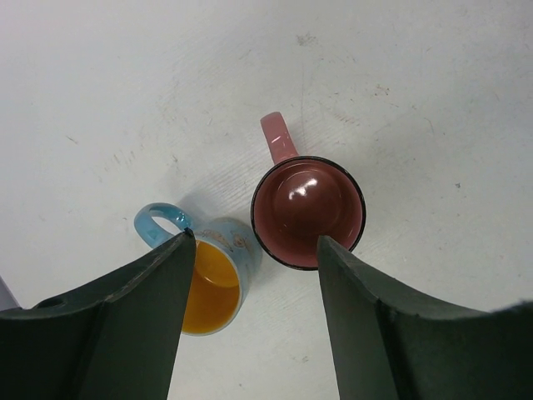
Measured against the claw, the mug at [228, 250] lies left.
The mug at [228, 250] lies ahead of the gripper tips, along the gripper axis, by 5.7 cm.
